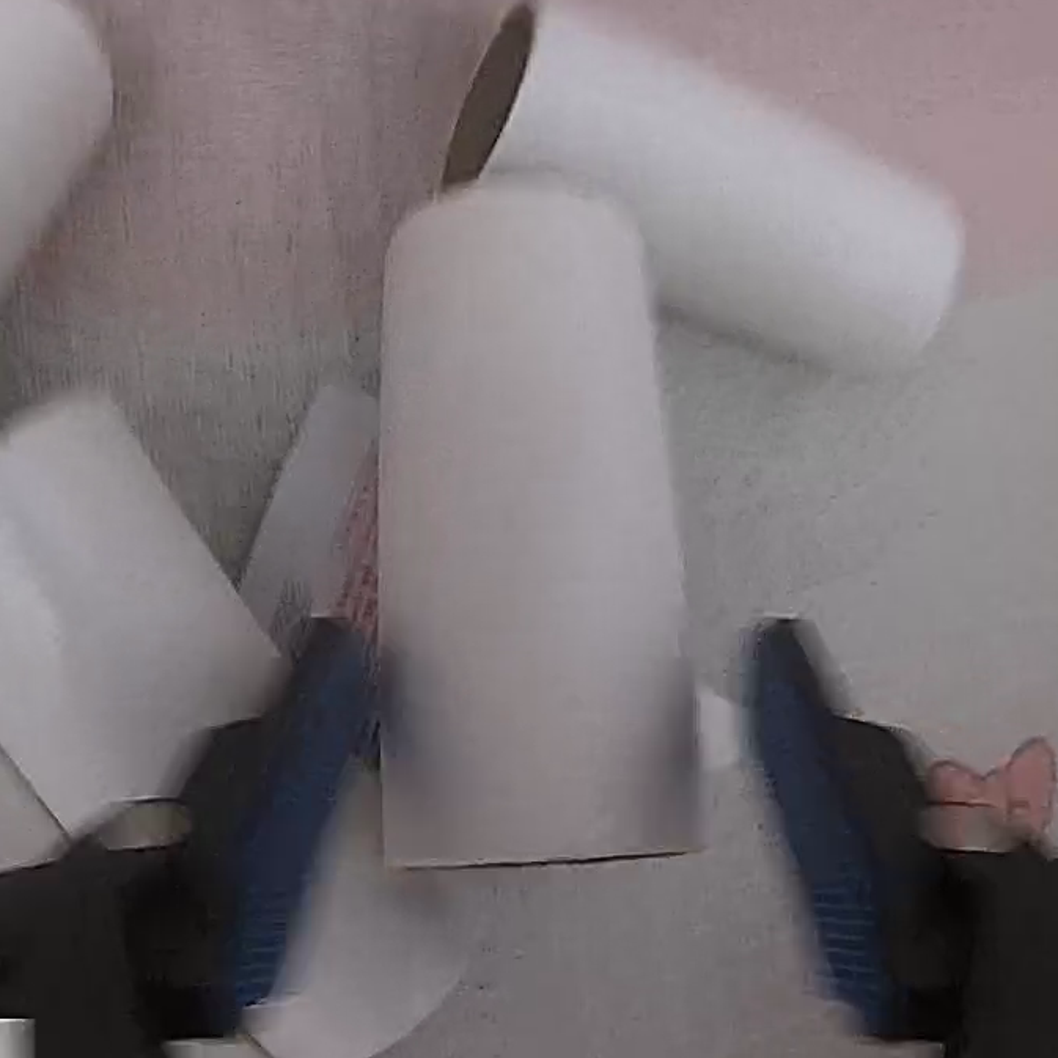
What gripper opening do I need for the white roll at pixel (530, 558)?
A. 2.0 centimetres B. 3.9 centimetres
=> B.
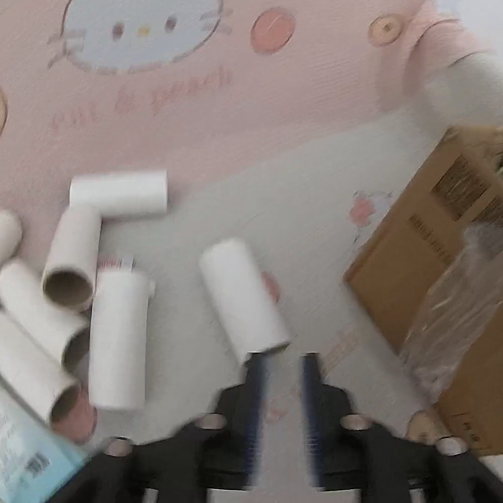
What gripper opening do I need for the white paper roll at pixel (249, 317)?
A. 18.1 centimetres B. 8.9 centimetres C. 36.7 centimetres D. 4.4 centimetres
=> D.
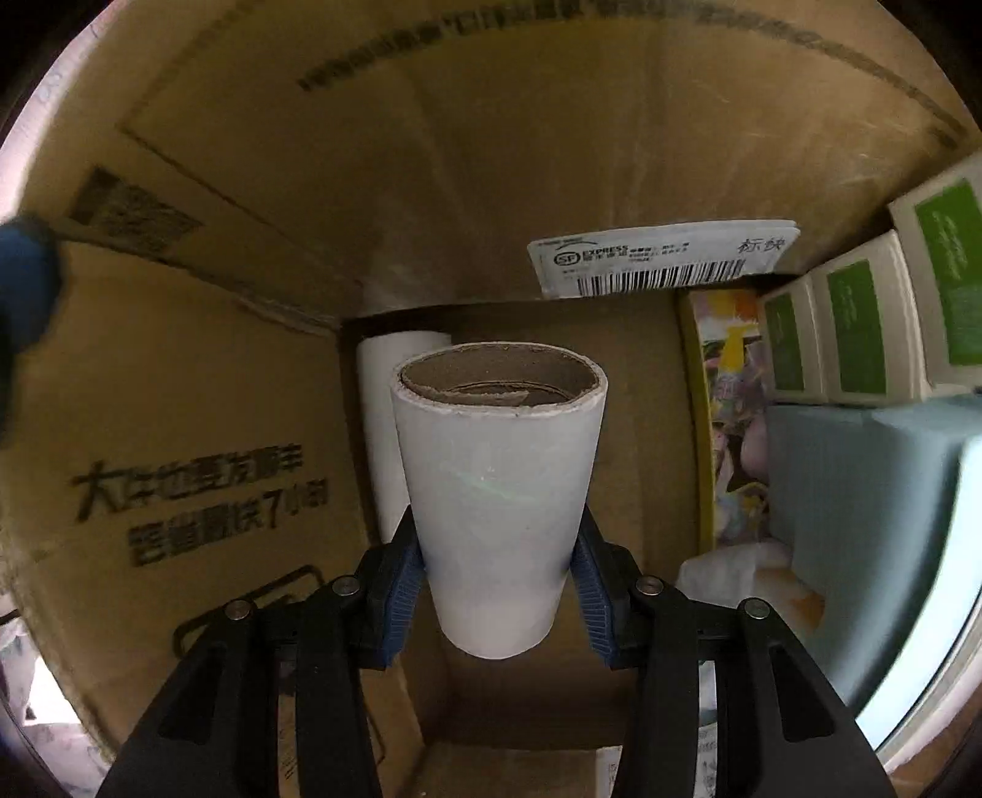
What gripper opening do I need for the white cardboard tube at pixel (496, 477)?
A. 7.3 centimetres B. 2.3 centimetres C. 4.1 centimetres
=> C.
